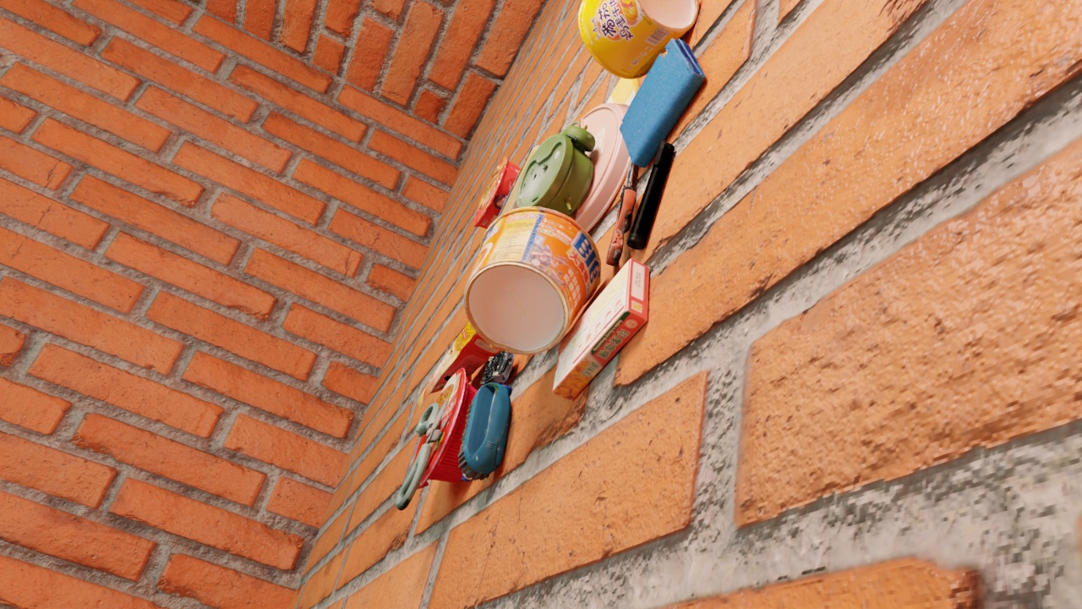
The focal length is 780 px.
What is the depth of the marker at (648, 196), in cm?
85.4
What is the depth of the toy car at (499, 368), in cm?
114.7
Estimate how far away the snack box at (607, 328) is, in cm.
81.5
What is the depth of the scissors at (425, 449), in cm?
113.7
